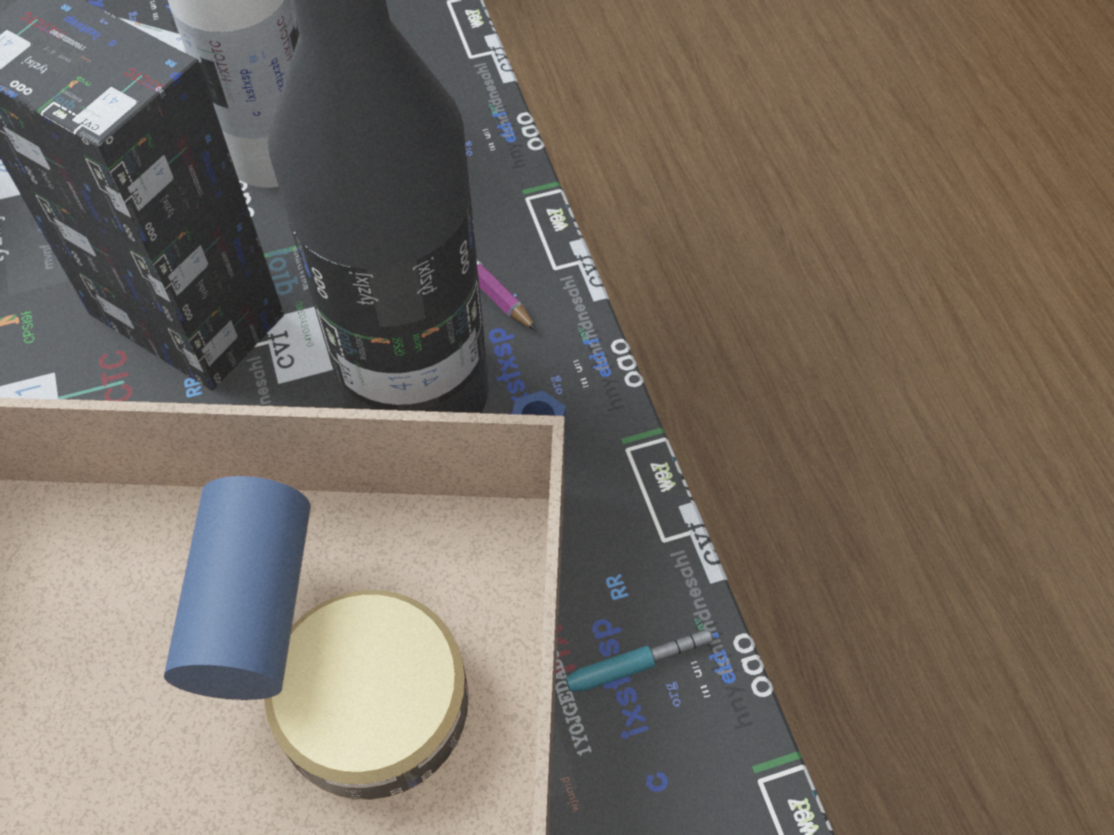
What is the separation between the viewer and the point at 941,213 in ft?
6.218

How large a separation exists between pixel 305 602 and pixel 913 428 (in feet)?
4.223

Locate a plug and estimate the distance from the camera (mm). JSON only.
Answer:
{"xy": [632, 662], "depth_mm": 547}

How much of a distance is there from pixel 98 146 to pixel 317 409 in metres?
0.141

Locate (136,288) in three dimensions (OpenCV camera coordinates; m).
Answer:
(-0.200, -0.062, 0.579)

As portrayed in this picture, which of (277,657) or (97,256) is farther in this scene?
(97,256)

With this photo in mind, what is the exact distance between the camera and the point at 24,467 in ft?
1.938

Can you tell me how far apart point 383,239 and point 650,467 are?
20.2 centimetres

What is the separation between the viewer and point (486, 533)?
58.8 cm

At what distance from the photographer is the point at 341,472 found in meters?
0.582

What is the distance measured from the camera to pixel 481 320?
0.576 meters

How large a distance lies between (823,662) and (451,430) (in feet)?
3.594

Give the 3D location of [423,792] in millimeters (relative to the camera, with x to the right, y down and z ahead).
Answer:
(-57, 162, 525)

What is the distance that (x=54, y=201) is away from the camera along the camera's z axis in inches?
21.83

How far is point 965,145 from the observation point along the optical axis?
1968 millimetres

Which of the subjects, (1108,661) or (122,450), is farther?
(1108,661)

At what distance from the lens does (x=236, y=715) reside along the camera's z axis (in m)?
0.542

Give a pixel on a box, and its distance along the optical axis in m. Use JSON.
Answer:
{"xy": [133, 184], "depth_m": 0.504}

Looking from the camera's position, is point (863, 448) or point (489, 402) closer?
point (489, 402)
